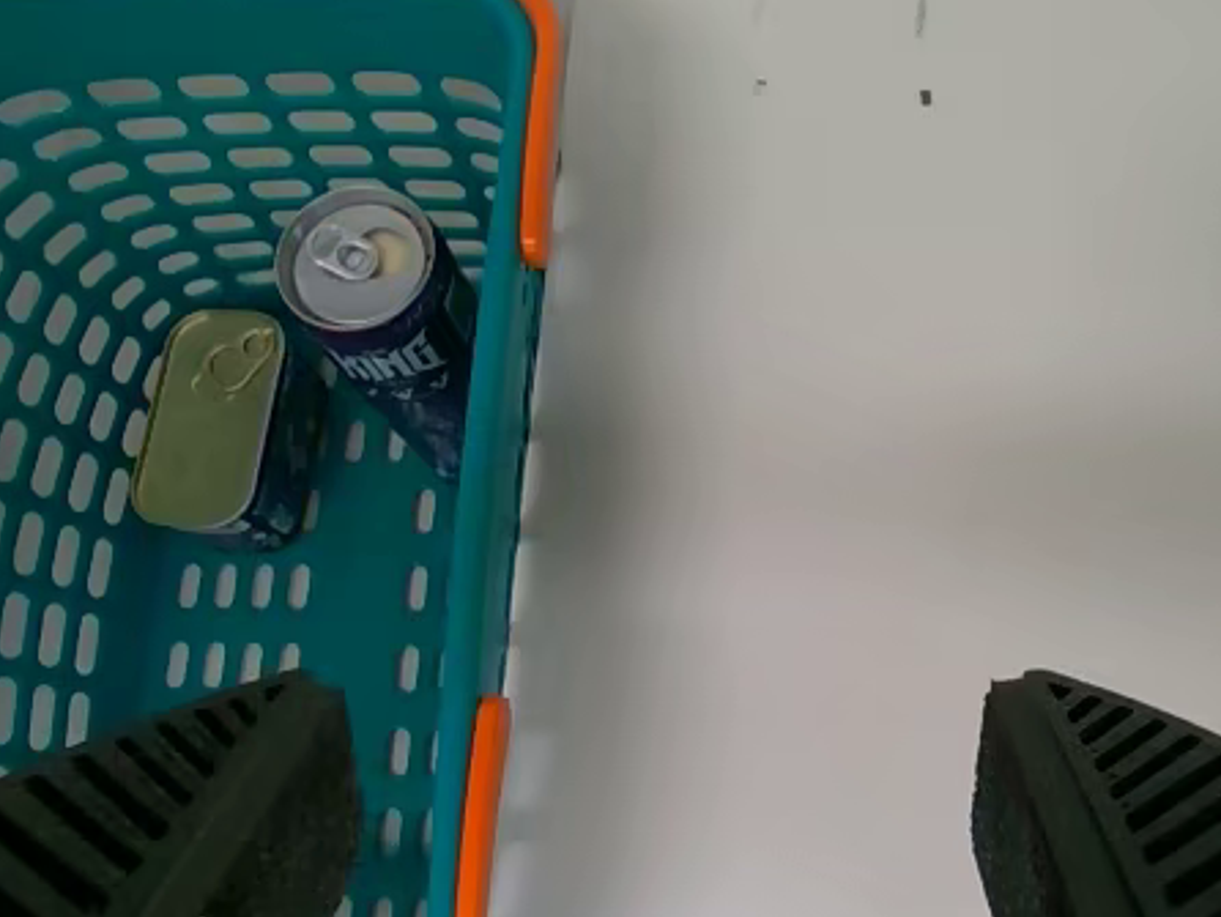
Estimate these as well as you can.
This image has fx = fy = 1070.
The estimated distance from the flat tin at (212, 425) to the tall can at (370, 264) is 15.1 centimetres.
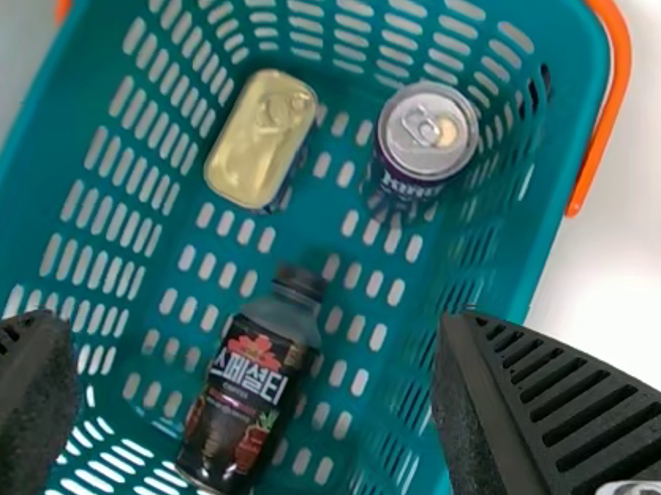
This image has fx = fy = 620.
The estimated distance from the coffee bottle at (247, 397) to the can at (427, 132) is 20.4 centimetres.
